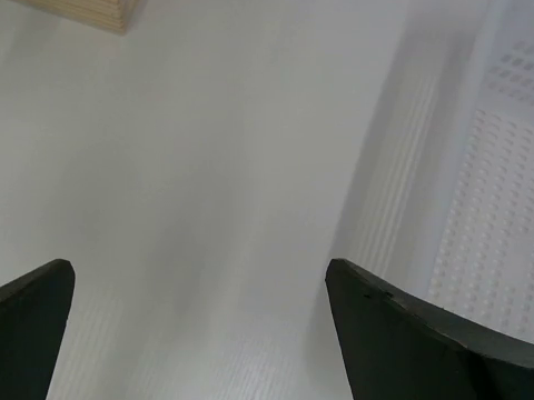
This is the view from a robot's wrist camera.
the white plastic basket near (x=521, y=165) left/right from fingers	Right by 294 mm
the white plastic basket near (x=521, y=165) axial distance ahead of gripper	209 mm
